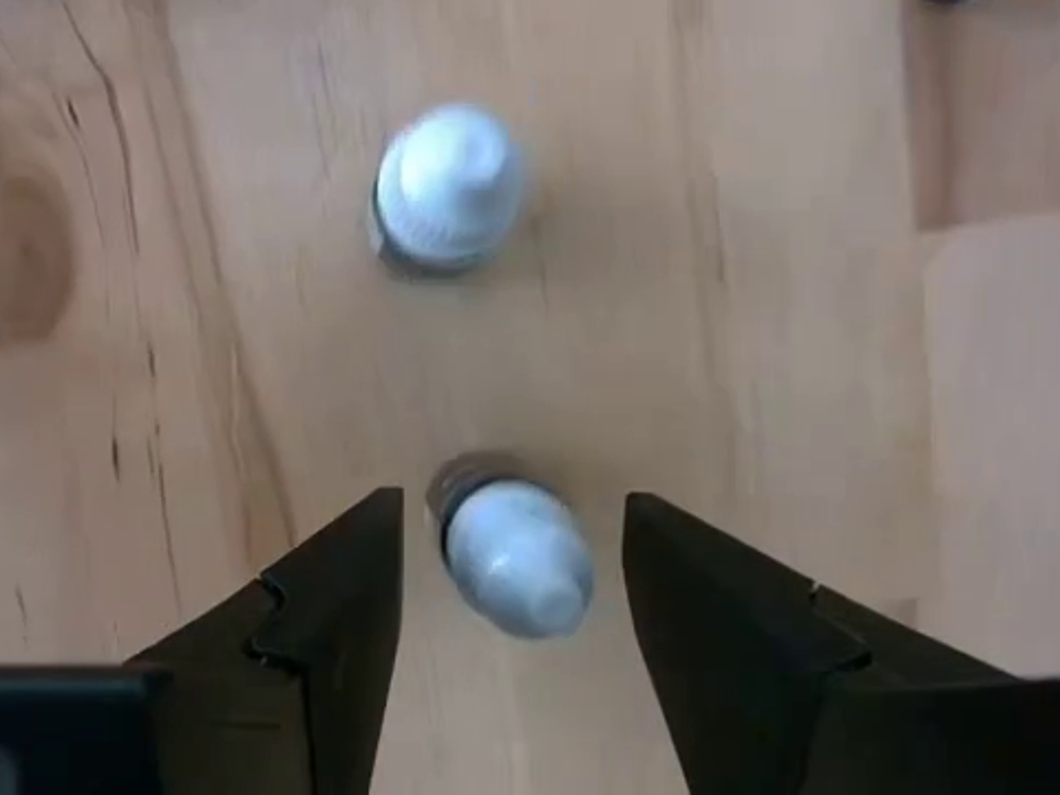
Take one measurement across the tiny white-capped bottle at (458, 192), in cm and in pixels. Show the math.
Real span ≈ 1.8 cm
Opposite edges: (378, 176), (521, 205)
Span in pixels = √((521 − 378)² + (205 − 176)²) = 146 px
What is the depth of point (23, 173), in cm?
11.2
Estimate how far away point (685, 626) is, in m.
0.085
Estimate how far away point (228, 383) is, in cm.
12.0
